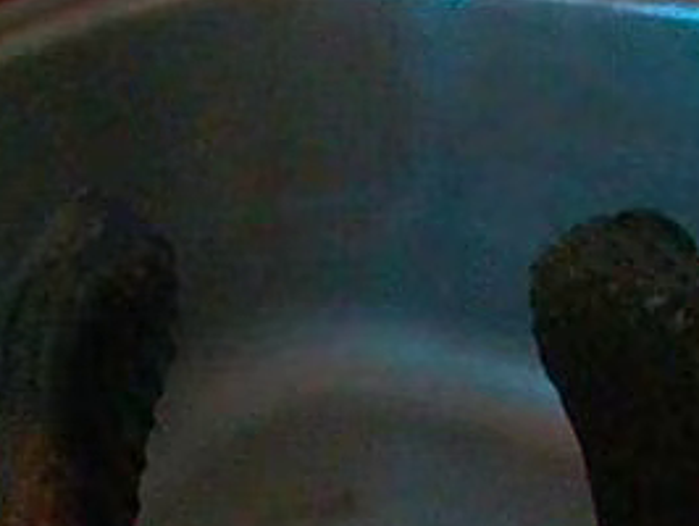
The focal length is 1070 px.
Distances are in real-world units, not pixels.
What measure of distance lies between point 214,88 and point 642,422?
294 millimetres

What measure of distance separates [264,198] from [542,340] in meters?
0.28

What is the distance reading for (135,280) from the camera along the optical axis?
0.09 m

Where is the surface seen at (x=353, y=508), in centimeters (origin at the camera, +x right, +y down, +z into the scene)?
(0.1, 8.4, 37.6)

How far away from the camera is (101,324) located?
8.0 centimetres

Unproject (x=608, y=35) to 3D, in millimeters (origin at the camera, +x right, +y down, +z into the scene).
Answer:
(84, -75, 346)

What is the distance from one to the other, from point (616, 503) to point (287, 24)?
29.6cm

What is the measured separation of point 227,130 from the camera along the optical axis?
0.37m

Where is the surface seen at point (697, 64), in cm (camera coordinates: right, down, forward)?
(11.1, -6.4, 33.9)

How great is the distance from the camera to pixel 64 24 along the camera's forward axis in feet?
1.07

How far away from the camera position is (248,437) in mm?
390

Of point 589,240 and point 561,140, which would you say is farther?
point 561,140

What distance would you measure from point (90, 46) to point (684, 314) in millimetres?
280

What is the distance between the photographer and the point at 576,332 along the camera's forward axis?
0.10 metres

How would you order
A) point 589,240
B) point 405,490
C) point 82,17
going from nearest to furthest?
point 589,240, point 82,17, point 405,490

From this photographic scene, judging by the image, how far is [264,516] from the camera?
0.37 metres

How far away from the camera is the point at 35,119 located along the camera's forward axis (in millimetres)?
314

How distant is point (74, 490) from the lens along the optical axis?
0.07 metres

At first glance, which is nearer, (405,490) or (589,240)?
(589,240)

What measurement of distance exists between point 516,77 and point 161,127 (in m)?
0.12

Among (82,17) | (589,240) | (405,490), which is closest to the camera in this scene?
(589,240)

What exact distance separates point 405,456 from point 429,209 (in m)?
0.09
